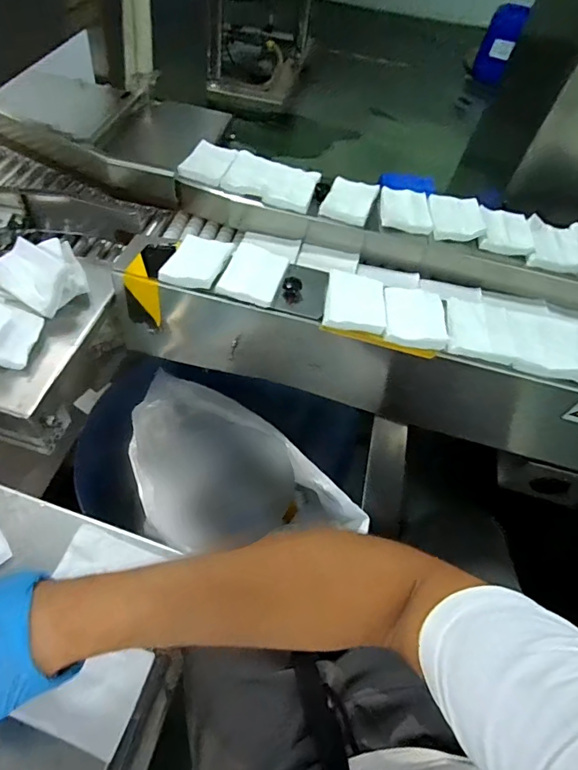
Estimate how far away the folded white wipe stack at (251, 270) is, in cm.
57.7
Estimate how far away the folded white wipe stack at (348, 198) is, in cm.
69.1
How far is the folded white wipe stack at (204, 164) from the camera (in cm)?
73.0
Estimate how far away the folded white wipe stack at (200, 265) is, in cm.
57.7
